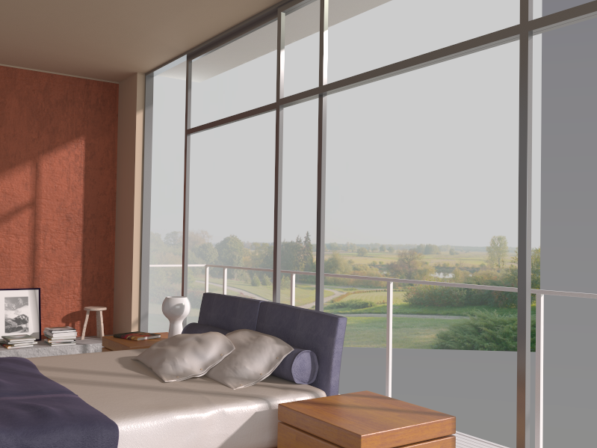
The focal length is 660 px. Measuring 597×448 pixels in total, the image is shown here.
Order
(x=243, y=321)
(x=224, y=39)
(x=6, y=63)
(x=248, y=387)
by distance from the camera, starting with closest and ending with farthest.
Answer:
(x=248, y=387), (x=243, y=321), (x=224, y=39), (x=6, y=63)

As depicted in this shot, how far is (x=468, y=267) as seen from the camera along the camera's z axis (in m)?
23.4

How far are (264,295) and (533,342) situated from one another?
9.69 meters

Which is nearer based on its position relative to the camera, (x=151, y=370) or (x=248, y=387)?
(x=248, y=387)

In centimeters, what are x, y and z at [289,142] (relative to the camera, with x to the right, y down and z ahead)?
(-32, -296, 2413)

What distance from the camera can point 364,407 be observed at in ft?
10.3

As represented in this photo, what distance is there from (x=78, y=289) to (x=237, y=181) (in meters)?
17.0

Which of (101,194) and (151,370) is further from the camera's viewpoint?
(101,194)

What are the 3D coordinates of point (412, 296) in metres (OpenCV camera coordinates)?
(4.08, 2.58, 23.54)

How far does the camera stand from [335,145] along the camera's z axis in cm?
2397

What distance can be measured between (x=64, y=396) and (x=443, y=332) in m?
21.3

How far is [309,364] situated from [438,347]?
2067 centimetres

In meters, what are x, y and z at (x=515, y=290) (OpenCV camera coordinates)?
(1.35, 0.41, 4.09)

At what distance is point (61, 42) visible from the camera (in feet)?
20.2

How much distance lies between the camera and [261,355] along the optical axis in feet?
12.1

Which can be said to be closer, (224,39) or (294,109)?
(224,39)

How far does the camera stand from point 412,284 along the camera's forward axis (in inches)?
927

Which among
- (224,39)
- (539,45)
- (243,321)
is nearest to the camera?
(243,321)

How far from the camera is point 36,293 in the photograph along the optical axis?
7.11 metres

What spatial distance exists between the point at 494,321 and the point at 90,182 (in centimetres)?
1869

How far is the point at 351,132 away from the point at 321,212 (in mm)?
19698

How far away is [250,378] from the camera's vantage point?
3.59 metres

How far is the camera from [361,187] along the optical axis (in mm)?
23840
